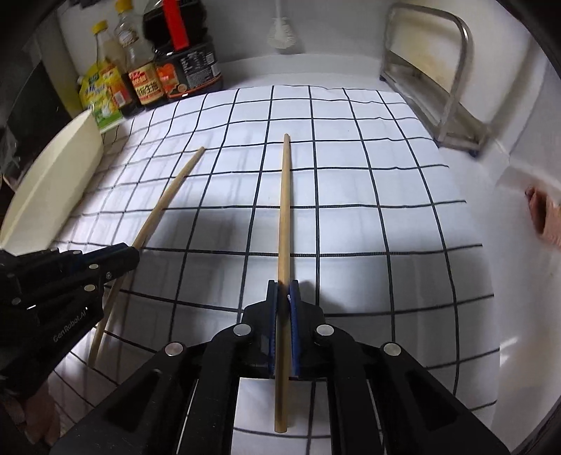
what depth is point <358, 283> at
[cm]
around 12.6 centimeters
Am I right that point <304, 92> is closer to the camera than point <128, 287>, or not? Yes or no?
no
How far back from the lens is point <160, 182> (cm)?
around 18.9 centimeters
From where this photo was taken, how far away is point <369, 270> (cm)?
around 12.9 centimeters
